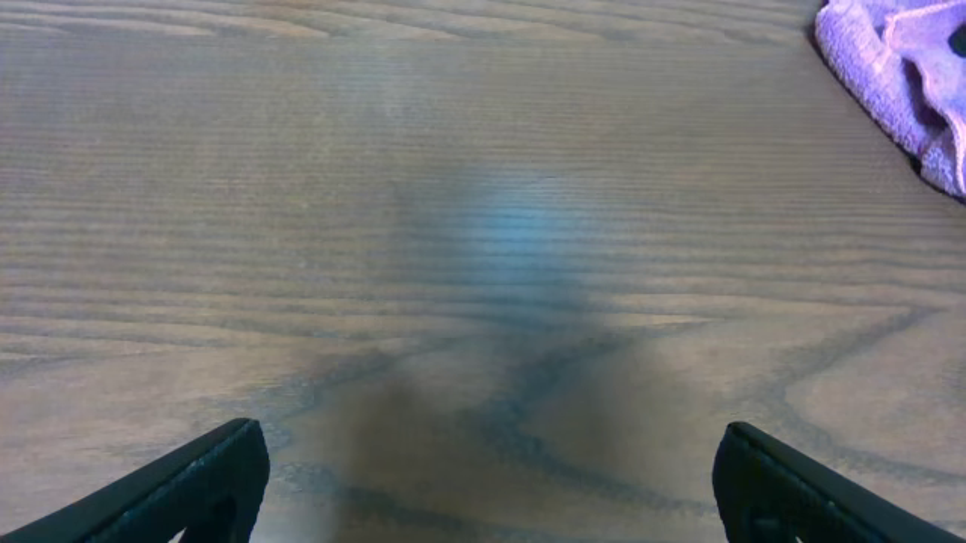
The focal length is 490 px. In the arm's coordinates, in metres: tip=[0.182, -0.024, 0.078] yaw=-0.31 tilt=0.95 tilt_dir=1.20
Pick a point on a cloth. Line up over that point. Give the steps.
Cloth: pixel (886, 38)
Where the gripper would land: (461, 486)
Error right in the image: about 0.253 m
Error up in the image: about 0.254 m
Image right, in the arm's axes = (cos(yaw), sin(yaw)) = (cos(-0.31), sin(-0.31)) = (0.952, -0.305)
Image up, in the arm's axes = (-sin(yaw), cos(yaw)) = (0.305, 0.952)
Move = error right * image right + error up * image up = 0.253 * (0.952, -0.305) + 0.254 * (0.305, 0.952) = (0.318, 0.165) m
Target = tip + move = (0.182, -0.024) + (0.318, 0.165) = (0.500, 0.141) m
Length of the move = sqrt(0.318^2 + 0.165^2) = 0.358 m
Lined up before the move (within 0.02 m)? 0.358 >= 0.02, so no
